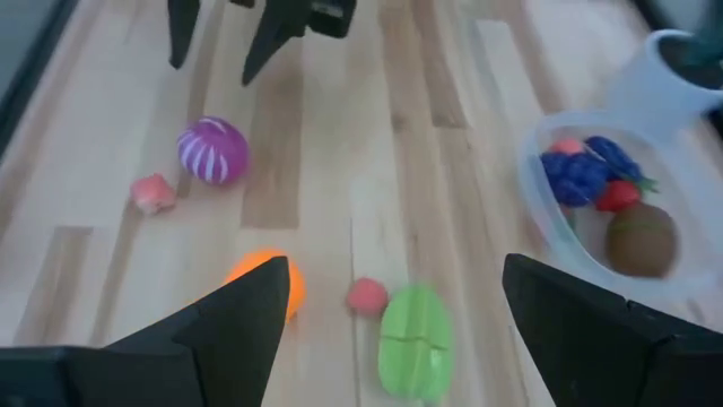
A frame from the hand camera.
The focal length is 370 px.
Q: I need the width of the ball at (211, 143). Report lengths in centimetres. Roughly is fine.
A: Approx. 5 centimetres
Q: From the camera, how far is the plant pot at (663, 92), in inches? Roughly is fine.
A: Approx. 14 inches
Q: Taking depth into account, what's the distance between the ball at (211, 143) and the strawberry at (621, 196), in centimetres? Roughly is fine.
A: Approx. 34 centimetres
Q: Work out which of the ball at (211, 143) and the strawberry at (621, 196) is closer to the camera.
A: The ball
